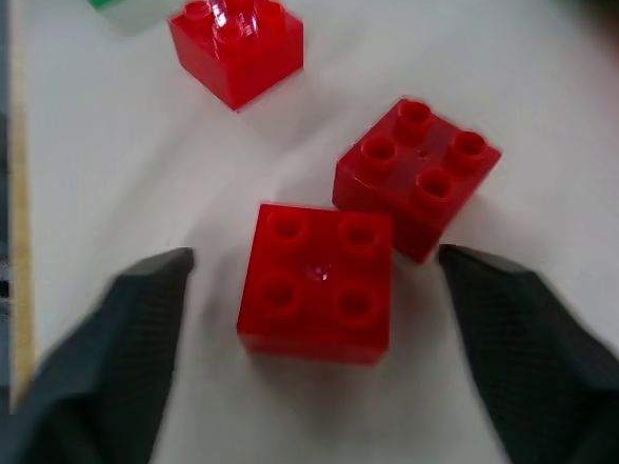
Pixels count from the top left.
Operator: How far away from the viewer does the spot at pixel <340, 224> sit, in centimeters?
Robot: Depth: 9.3 centimeters.
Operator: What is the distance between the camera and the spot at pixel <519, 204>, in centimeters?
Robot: About 12.0 centimeters.
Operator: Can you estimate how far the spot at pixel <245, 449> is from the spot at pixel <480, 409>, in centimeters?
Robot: Best guess: 5.2 centimeters.
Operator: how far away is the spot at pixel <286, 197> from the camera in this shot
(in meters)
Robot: Close to 0.122 meters.
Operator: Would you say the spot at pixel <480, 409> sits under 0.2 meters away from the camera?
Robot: Yep
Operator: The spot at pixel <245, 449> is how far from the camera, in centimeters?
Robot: Looks like 8.9 centimeters.
